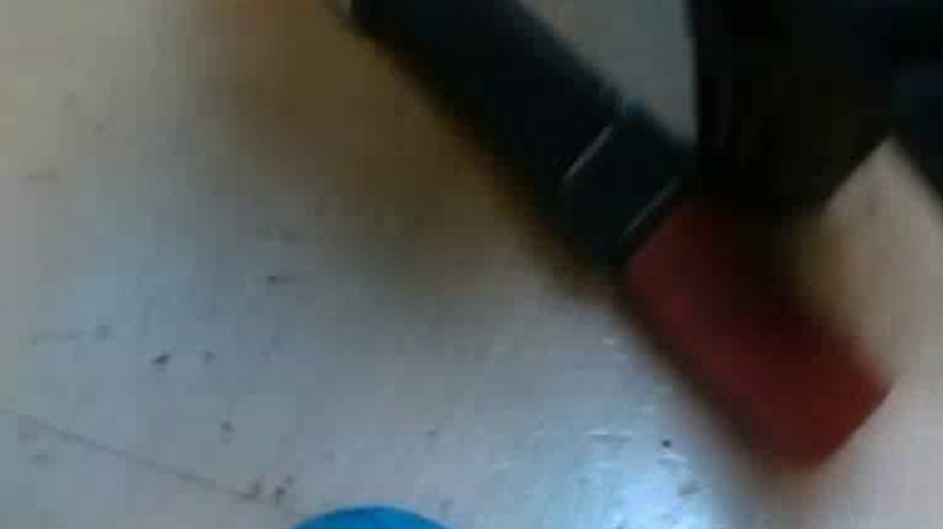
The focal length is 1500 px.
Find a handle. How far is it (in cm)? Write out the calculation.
Position in the image: (599, 162)
Endpoints: (478, 129), (560, 42)
Size in pixels = √((560 − 478)² + (129 − 42)²) = 120 px
Actual size ≈ 2.1 cm
Depth = focal length × actual size ÷ size in pixels = 1500 × 2.1 ÷ 120 = 26.2 cm
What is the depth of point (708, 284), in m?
0.259
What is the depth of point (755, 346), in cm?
25.6
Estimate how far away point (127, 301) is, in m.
0.274
